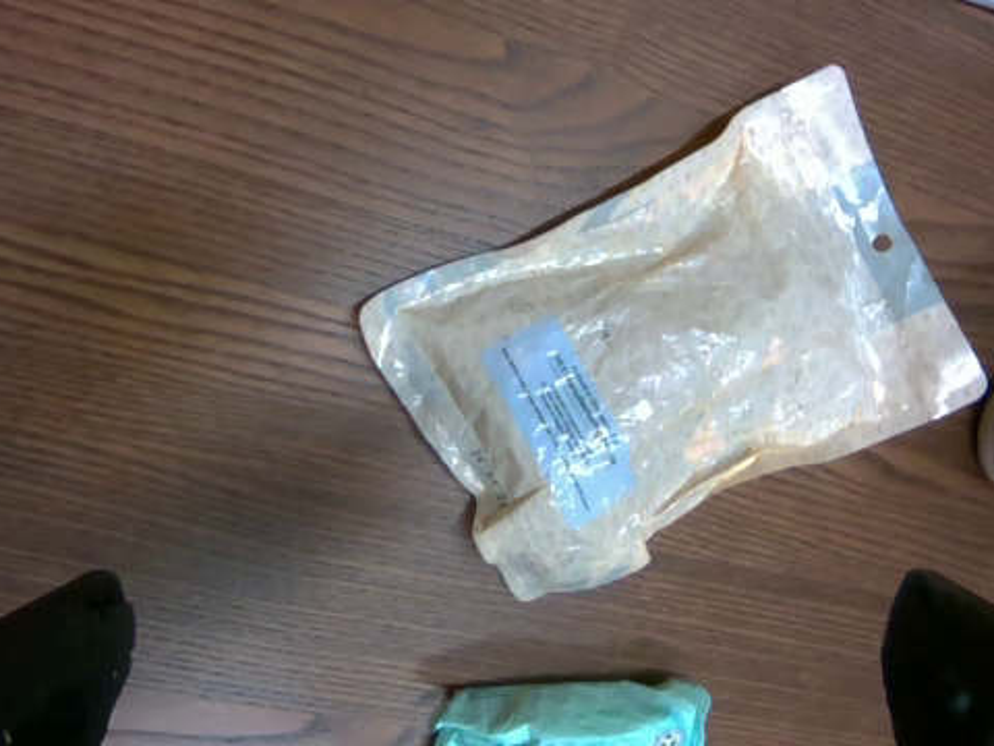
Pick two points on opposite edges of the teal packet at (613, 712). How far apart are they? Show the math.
Real span ≈ 11.3 cm
Edge pixels: (444, 712), (707, 712)
Span in the image = 707 − 444 = 263 px
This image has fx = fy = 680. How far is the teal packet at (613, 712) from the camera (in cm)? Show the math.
Distance from the camera = focal length × real span / span in the image = 680 × 11.3 / 263 = 29.2 cm
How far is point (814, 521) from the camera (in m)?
0.318
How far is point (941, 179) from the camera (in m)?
0.323
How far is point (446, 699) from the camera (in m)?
0.283
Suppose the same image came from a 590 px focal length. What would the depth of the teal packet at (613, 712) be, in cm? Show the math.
Distance from the camera = focal length × real span / span in the image = 590 × 11.3 / 263 = 25.3 cm
